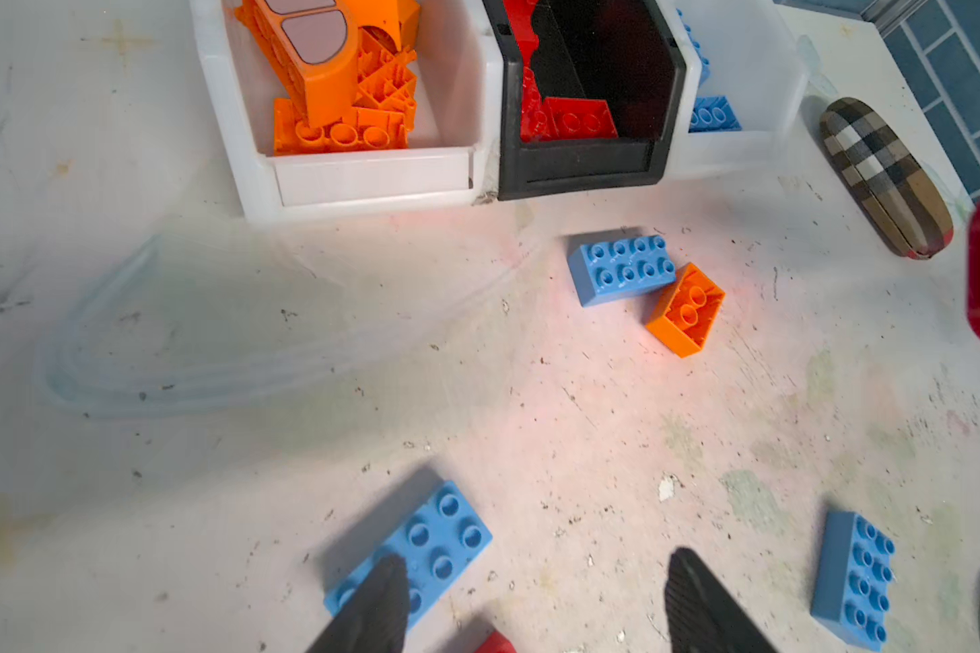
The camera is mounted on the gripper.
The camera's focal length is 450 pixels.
Suppose a sound pulse were emitted from the camera. Which would it hit later, the blue lego at 441,539 or the orange lego at 683,317?
=> the orange lego
Reading the image from its top edge downward, does the orange lego at 683,317 come after the blue lego at 441,539?
=> no
To retreat from the orange lego at 683,317, should a gripper at the image's centre head left or right in the picture?
=> left
To slide the orange lego at 683,317 away from the blue lego at 441,539, which way do I push it, right or left, from the camera's view?
=> right
Rebuilding this photo as paper cutout layers, should the orange lego at 683,317 be placed behind the blue lego at 441,539?
=> yes
To stack the blue brick at 616,270 on top of the blue lego at 441,539, which way across the picture must the blue brick at 616,270 be moved, left or right?
=> left
